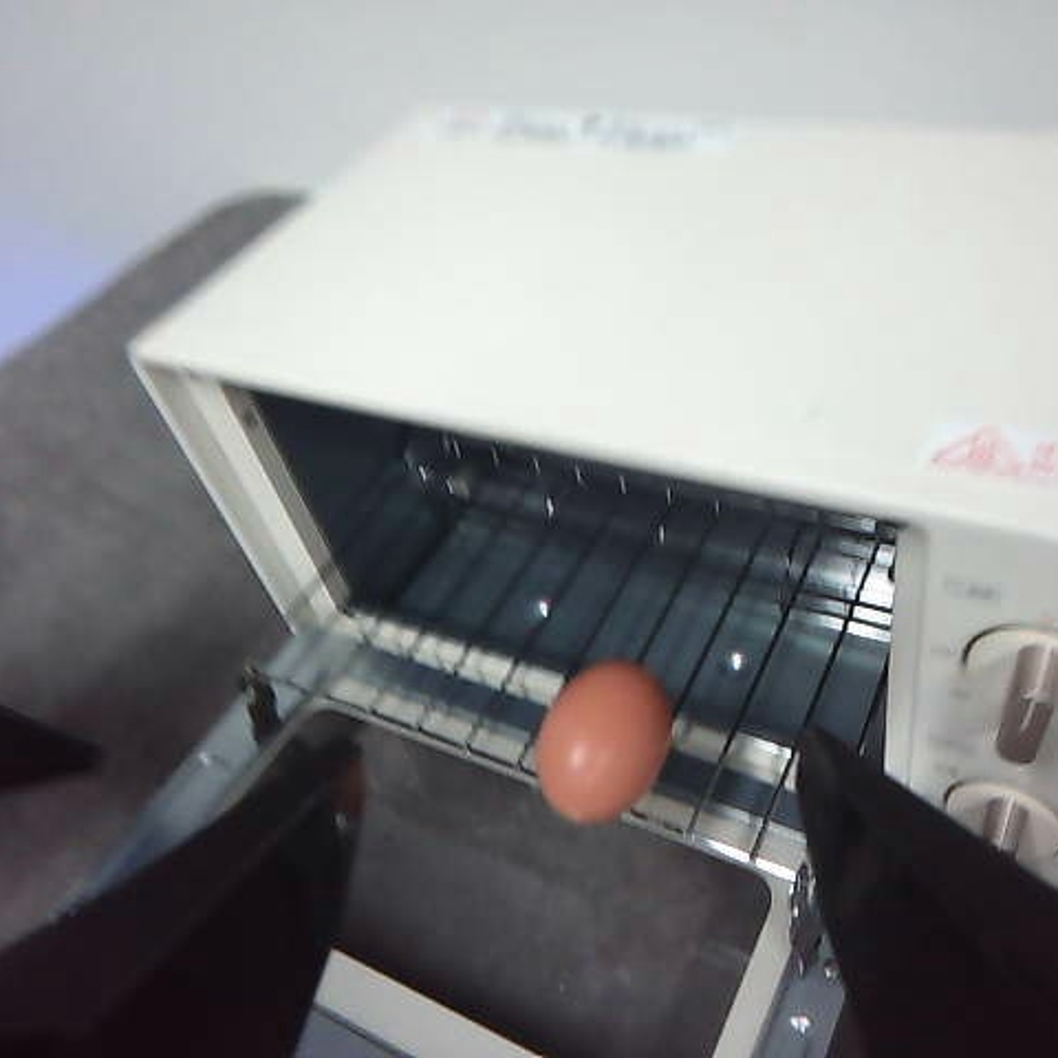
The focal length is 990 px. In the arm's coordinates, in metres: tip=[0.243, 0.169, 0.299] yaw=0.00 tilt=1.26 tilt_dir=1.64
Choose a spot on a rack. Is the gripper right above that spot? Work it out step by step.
Rack: at (567, 563)
Spot straight below the gripper: (681, 1040)
Gap right in the picture ≈ -0.058 m
Gap up in the picture ≈ 0.308 m
Picture right, in the arm's axes = (cos(yaw), sin(yaw)) = (cos(0.00), sin(0.00)) = (1.000, 0.000)
Picture up, in the arm's axes = (-sin(yaw), cos(yaw)) = (0.000, 1.000)
Move = gap right * picture right + gap up * picture up = -0.058 * (1.000, 0.000) + 0.308 * (0.000, 1.000) = (-0.058, 0.308) m
Target = tip + move = (0.243, 0.169) + (-0.058, 0.308) = (0.185, 0.477) m
Length of the move = sqrt((-0.058)^2 + 0.308^2) = 0.313 m
Lined up (within 0.02 m)? 0.313 >= 0.02, so no
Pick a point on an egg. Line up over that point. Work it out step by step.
Egg: at (607, 732)
Spot straight below the gripper: (681, 1040)
Gap right in the picture ≈ -0.031 m
Gap up in the picture ≈ 0.153 m
Picture right, in the arm's axes = (cos(yaw), sin(yaw)) = (cos(0.00), sin(0.00)) = (1.000, 0.000)
Picture up, in the arm's axes = (-sin(yaw), cos(yaw)) = (0.000, 1.000)
Move = gap right * picture right + gap up * picture up = -0.031 * (1.000, 0.000) + 0.153 * (0.000, 1.000) = (-0.031, 0.153) m
Target = tip + move = (0.243, 0.169) + (-0.031, 0.153) = (0.212, 0.322) m
Length of the move = sqrt((-0.031)^2 + 0.153^2) = 0.156 m
Lined up before moving (within 0.02 m)? 0.156 >= 0.02, so no
